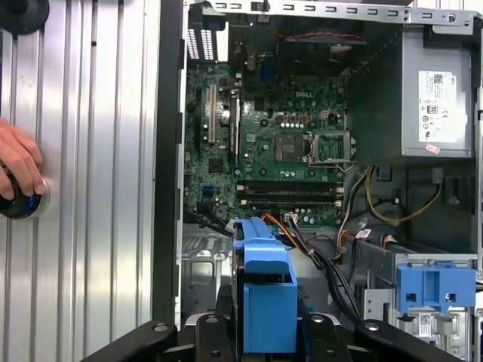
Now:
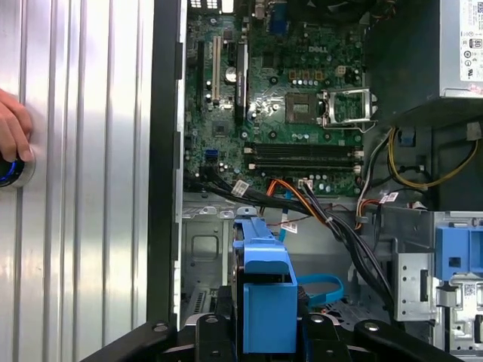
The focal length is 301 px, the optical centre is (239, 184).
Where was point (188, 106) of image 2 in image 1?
[187, 147]
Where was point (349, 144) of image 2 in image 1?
[331, 180]
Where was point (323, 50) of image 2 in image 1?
[308, 95]
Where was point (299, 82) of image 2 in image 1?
[287, 125]
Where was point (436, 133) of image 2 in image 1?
[410, 170]
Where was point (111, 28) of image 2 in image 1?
[118, 73]
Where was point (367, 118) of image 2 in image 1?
[347, 159]
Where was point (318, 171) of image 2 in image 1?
[303, 205]
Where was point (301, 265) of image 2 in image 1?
hidden
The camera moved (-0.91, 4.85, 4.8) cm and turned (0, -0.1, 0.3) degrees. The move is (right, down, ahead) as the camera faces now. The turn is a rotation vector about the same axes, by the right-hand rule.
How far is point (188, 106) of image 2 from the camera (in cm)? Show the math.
Match in image 1: (187, 147)
Lens distortion: small
Corrected for the turn = (187, 147) rotated by (0, 0.1, -0.3) degrees = (187, 147)
Parallax in y = 147 − 106 = 41 px
Pixels from centre = 147 − 184 = -37 px
Depth = (focal length × move down − pixels from centre × move ahead) ÷ parallax = (301 × 4.85 − (-37) × 4.8) ÷ 41 = (1459.85 − (-177.6)) ÷ 41 = 1637.45 ÷ 41 = 39.9 cm
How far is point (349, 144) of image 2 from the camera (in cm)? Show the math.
Match in image 1: (331, 180)
Lens distortion: small
Corrected for the turn = (331, 180) rotated by (0, 0.1, -0.3) degrees = (332, 180)
Parallax in y = 180 − 144 = 36 px
Pixels from centre = 180 − 184 = -4 px
Depth = (focal length × move down − pixels from centre × move ahead) ÷ parallax = (301 × 4.85 − (-4) × 4.8) ÷ 36 = (1459.85 − (-19.2)) ÷ 36 = 1479.05 ÷ 36 = 41.1 cm
